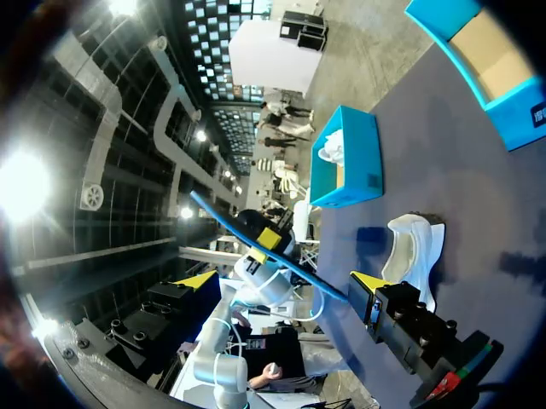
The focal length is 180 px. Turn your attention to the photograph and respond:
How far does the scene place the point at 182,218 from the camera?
20.237ft

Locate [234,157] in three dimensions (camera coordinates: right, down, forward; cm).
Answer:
(-223.9, -230.6, 748.2)

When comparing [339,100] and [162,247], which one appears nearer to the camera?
[339,100]

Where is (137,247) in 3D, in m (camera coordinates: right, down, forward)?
(-4.490, 1.165, 4.030)

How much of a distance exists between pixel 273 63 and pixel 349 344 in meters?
6.272

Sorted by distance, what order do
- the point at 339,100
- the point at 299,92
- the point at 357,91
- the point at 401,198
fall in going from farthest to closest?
the point at 299,92
the point at 339,100
the point at 357,91
the point at 401,198

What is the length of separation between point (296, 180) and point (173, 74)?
5.256 metres

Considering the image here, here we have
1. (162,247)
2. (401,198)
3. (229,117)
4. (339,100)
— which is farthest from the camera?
(229,117)

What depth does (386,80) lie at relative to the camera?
1.366m

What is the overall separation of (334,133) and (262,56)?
5537mm

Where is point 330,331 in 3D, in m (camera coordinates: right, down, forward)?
(0.218, 0.582, 0.696)

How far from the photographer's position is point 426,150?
0.310m

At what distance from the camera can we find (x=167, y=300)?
0.061 meters

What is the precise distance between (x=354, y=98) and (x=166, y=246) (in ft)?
22.860

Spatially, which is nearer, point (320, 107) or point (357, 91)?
point (357, 91)

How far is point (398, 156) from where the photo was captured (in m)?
0.418

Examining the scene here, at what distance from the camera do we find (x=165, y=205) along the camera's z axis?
5.262 metres

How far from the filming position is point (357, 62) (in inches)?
76.29

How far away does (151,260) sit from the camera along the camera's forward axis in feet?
14.750

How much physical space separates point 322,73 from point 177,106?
467.5 centimetres

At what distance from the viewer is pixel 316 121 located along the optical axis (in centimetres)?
410.4

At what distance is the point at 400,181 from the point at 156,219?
6.433 metres

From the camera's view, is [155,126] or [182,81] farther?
[182,81]
